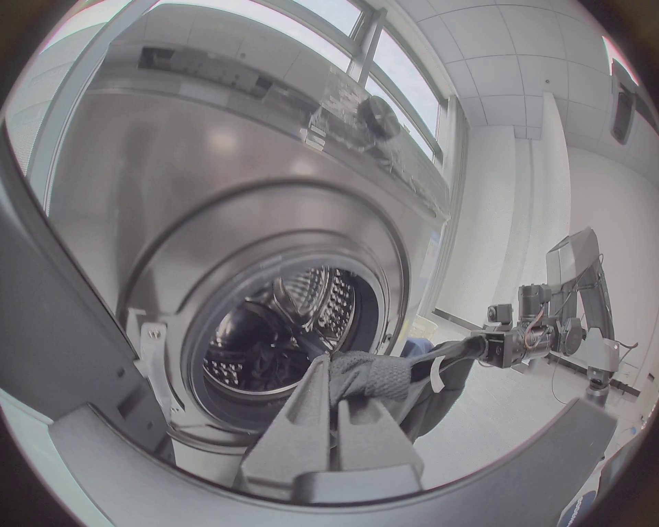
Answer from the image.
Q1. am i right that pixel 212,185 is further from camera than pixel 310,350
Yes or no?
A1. No.

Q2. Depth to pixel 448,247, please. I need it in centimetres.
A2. 189.1 cm.

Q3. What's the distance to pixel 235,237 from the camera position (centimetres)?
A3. 14.1 cm.

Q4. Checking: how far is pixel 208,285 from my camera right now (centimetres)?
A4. 13.6 cm.

